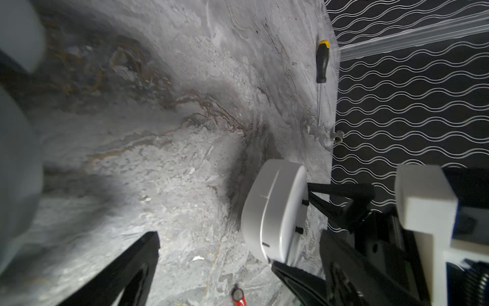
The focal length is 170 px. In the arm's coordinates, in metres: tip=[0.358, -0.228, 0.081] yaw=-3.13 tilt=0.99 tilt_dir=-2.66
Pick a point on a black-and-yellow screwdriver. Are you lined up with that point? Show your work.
Black-and-yellow screwdriver: pixel (323, 48)
Where the gripper would land if it went straight down: (172, 209)
Offset right in the image ≈ 0.365 m
Offset up in the image ≈ 0.230 m
Image right, in the arm's axes = (cos(yaw), sin(yaw)) = (cos(-3.13), sin(-3.13)) = (-1.000, -0.012)
Image up, in the arm's axes = (-sin(yaw), cos(yaw)) = (0.012, -1.000)
Move = offset right × image right + offset up × image up = 0.365 × (-1.000, -0.012) + 0.230 × (0.012, -1.000) = (-0.362, -0.234) m
New position = tip + move = (0.358, -0.228) + (-0.362, -0.234) = (-0.004, -0.462) m
Length of the move = √((-0.362)² + (-0.234)²) = 0.431 m
Lined up (within 0.02 m)? 0.431 ≥ 0.02, so no
